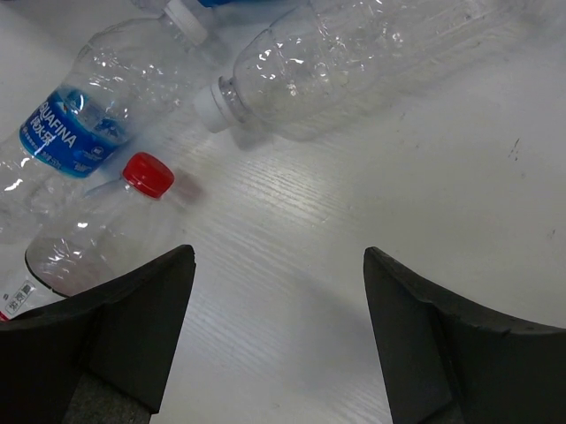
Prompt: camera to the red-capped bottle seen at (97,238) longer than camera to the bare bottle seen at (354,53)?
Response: yes

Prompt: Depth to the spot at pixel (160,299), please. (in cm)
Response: Its depth is about 11.3 centimeters.

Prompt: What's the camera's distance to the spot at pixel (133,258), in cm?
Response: About 27.6 centimeters from the camera.

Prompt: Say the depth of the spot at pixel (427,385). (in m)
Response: Approximately 0.079 meters.

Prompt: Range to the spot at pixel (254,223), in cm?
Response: The camera is 25.1 centimeters from the spot at pixel (254,223).

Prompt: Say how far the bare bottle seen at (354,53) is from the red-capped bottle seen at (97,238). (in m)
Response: Roughly 0.248 meters.

